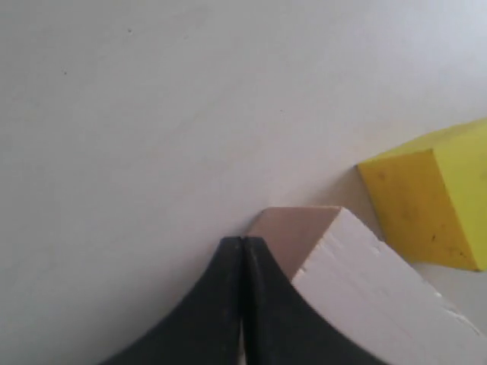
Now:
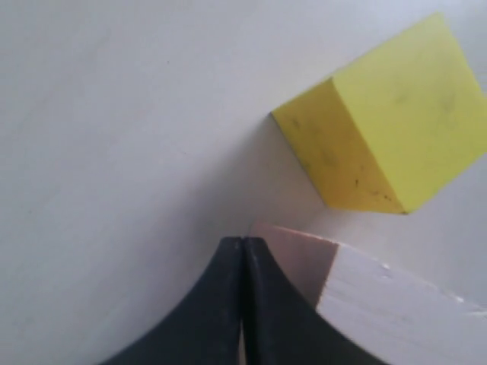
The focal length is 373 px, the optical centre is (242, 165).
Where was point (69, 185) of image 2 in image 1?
[190, 197]
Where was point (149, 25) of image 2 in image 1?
[271, 79]
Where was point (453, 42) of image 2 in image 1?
out of view
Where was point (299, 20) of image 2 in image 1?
[389, 91]
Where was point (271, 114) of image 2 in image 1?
[356, 166]
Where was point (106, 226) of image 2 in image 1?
[212, 237]
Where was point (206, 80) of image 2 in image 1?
[308, 129]
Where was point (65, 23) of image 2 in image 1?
[209, 68]
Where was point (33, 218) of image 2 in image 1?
[160, 220]
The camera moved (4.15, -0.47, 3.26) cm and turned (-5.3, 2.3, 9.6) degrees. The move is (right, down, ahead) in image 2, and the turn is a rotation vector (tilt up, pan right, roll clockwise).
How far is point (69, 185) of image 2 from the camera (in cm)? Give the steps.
Match in image 1: (190, 197)
Lens distortion: small
Without the rotation = (190, 197) rotated by (5.3, -2.3, -9.6) degrees = (178, 172)
Disparity in x = 178 - 69 = 109 px
Pixels from centre = 178 - 242 = -64 px
Depth = (focal length * move right - pixels from centre * move ahead) / disparity = (373 * 4.15 - (-64) * 3.26) / 109 = (1547.95 - (-208.64)) / 109 = 1756.59 / 109 = 16.1 cm
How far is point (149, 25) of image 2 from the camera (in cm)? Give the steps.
Match in image 1: (271, 79)
Lens distortion: small
Without the rotation = (271, 79) rotated by (5.3, -2.3, -9.6) degrees = (239, 40)
Disparity in x = 239 - 149 = 90 px
Pixels from centre = 239 - 242 = -3 px
Depth = (focal length * move right - pixels from centre * move ahead) / disparity = (373 * 4.15 - (-3) * 3.26) / 90 = (1547.95 - (-9.78)) / 90 = 1557.73 / 90 = 17.3 cm
